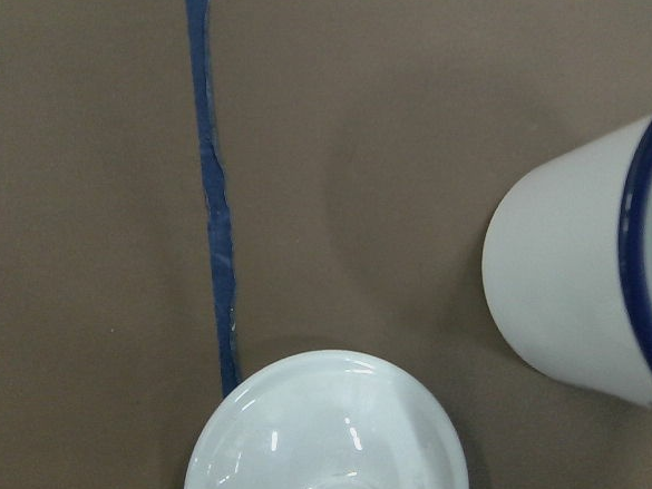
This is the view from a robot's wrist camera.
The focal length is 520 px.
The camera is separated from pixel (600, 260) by 14 centimeters.
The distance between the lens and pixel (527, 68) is 23 centimeters.
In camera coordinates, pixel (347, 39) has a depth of 22 centimeters.
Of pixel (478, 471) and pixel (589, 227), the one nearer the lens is pixel (589, 227).
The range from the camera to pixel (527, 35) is 23 centimeters.
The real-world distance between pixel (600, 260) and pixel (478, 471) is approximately 12 centimeters.
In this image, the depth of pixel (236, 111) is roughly 22 centimeters.
